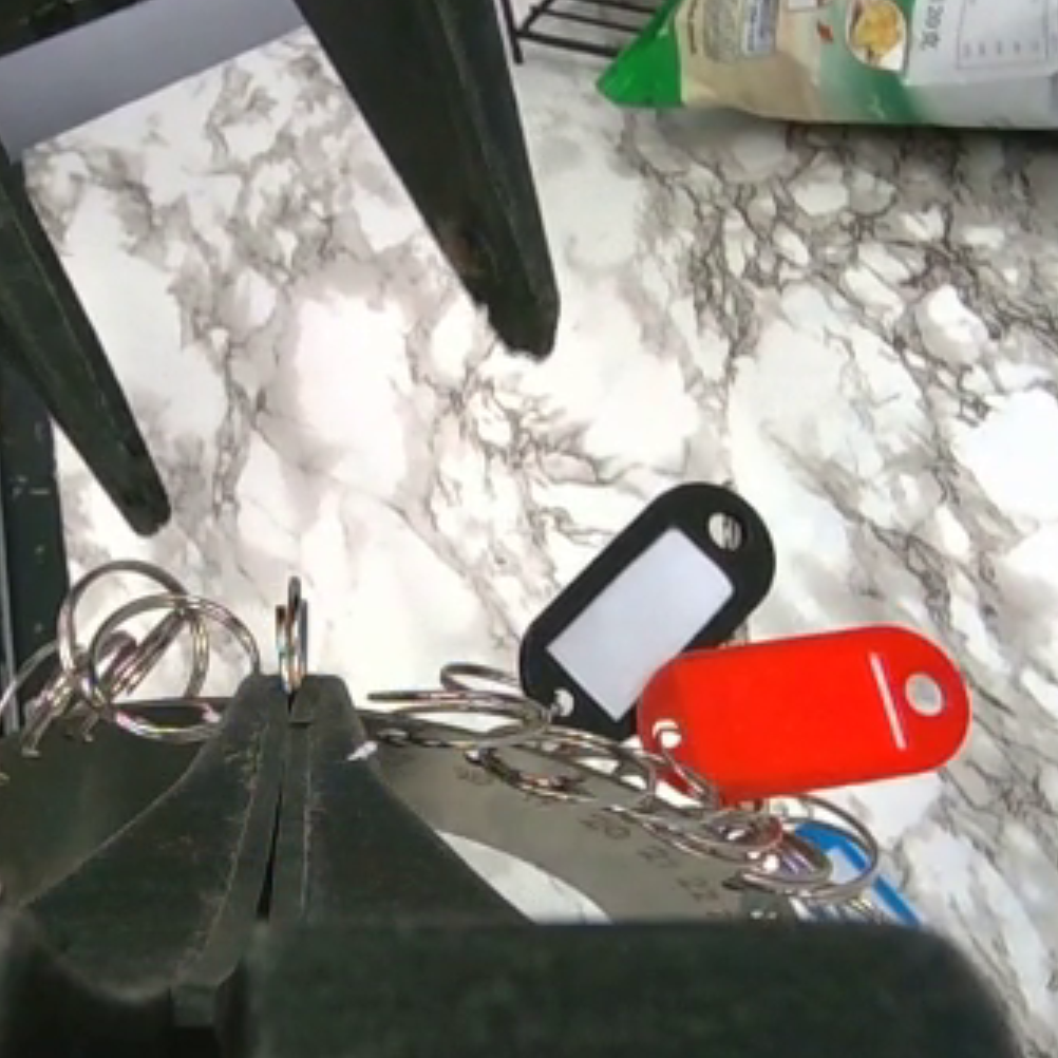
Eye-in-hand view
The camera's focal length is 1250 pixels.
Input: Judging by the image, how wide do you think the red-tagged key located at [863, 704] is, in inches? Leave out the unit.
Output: 0.8
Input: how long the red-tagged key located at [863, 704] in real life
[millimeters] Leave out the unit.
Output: 48
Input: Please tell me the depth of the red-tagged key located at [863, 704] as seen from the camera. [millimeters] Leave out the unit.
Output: 174
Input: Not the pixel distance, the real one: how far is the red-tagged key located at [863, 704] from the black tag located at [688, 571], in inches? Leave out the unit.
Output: 1.2
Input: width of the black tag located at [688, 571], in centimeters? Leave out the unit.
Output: 1.9
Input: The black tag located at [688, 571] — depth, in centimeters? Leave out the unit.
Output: 18.8
